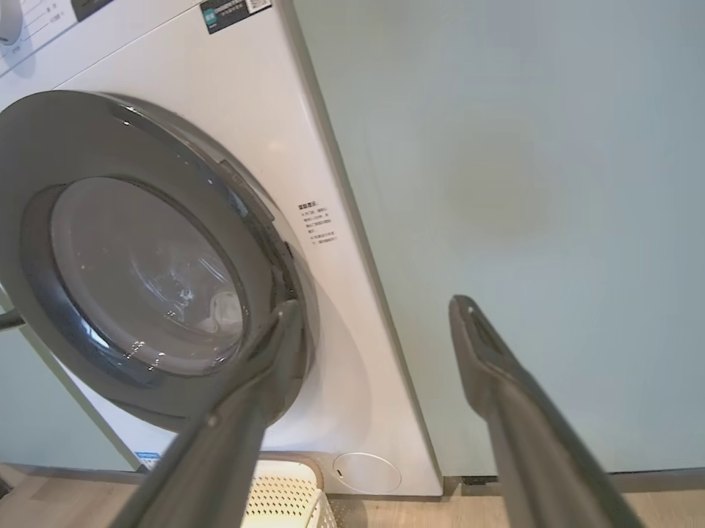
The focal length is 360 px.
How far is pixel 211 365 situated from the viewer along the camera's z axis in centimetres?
53.1

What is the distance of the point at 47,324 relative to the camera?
1.775ft

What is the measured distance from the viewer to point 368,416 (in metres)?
0.502

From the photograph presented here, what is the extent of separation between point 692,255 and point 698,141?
4.23 inches

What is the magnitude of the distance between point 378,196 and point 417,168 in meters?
0.046

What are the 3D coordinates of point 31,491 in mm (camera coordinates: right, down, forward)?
(-878, 624, 979)

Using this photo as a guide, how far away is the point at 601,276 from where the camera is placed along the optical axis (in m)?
0.335

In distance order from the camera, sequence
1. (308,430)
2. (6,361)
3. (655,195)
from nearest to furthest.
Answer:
(655,195) → (308,430) → (6,361)

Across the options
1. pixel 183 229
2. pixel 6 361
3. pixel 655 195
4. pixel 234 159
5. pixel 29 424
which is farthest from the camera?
pixel 29 424

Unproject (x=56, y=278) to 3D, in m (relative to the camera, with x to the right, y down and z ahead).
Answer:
(-0.421, 0.020, 0.524)

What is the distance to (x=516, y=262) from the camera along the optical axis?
0.348 metres

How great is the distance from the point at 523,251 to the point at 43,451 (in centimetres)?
109.4

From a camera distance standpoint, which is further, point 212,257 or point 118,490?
point 118,490

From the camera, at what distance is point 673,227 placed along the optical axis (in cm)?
30.0

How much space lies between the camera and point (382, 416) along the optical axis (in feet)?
1.625

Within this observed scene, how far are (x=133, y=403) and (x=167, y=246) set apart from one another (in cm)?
28.7

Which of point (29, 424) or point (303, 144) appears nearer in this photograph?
point (303, 144)

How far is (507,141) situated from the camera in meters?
0.300

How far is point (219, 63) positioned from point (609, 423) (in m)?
0.588

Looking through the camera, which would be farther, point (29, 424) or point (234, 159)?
point (29, 424)

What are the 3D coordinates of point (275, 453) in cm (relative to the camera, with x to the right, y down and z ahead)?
(-12.6, 31.3, 59.6)

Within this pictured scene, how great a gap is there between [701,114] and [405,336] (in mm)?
341

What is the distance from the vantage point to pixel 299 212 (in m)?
0.376
